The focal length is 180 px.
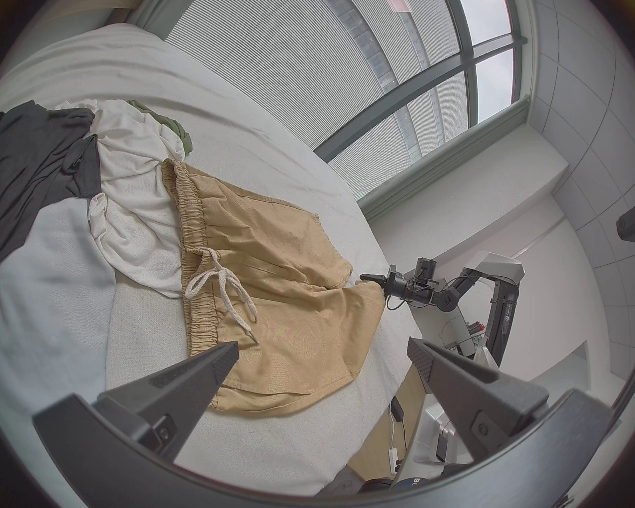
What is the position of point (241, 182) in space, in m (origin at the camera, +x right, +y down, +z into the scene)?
(-0.170, -0.158, 0.369)

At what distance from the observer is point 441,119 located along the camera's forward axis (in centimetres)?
125.1

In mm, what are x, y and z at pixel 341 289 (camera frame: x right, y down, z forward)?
(59, 85, 433)

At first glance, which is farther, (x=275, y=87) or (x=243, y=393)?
(x=275, y=87)

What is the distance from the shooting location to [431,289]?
0.426 m

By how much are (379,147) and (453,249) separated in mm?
1398

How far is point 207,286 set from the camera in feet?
0.646

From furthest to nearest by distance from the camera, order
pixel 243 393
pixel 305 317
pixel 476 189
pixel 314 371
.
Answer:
pixel 476 189 → pixel 305 317 → pixel 314 371 → pixel 243 393

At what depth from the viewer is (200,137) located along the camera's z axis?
1.040ft

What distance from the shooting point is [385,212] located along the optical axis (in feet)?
7.098

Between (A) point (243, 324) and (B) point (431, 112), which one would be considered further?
(B) point (431, 112)

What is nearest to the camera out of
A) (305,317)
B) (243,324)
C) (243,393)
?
(243,393)

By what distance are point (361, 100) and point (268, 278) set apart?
1.537 meters

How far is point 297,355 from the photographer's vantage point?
0.268m

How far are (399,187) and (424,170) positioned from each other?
13.75 inches

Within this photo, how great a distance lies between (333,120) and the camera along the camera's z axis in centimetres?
120.9

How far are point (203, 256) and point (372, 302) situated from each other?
383 mm

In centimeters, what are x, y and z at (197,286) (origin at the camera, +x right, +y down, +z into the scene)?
(-13.1, 3.6, 17.5)

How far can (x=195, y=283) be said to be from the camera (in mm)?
184

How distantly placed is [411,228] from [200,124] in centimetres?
215.2

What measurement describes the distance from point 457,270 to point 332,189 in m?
2.302

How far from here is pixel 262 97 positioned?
34.82 inches

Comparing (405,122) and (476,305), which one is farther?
(476,305)
